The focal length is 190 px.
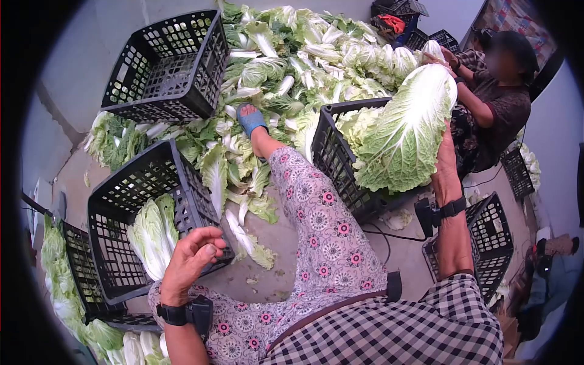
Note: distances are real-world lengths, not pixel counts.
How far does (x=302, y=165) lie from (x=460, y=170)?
0.804 meters

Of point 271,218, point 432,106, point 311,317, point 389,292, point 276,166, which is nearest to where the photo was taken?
point 432,106

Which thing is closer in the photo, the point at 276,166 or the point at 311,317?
the point at 311,317

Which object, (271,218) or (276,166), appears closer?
(276,166)

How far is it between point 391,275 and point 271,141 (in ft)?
1.738

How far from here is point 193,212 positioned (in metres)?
0.349

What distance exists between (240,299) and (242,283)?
0.061m

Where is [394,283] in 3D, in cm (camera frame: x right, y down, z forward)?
(19.0, 21.2, 33.4)

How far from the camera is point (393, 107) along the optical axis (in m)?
0.283

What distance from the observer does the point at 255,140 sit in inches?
24.14

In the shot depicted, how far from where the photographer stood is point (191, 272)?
20.7cm

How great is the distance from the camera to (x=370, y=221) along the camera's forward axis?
680mm

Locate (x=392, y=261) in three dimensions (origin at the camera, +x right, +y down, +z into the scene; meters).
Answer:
(0.338, 0.301, 0.650)

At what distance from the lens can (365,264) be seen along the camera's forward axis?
1.122ft

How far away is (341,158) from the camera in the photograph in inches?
20.84

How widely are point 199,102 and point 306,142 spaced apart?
1.403ft

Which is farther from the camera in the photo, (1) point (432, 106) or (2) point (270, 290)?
(2) point (270, 290)

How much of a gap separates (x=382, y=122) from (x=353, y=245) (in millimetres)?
235

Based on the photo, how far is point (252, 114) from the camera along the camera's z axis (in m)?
0.626

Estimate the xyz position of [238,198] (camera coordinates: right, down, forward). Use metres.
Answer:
(-0.244, 0.045, 0.632)

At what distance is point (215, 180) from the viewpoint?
60.4 cm

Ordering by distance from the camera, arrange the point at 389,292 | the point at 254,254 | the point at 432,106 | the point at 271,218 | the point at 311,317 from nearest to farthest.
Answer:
the point at 432,106
the point at 311,317
the point at 389,292
the point at 254,254
the point at 271,218

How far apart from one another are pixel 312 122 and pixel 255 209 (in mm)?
416
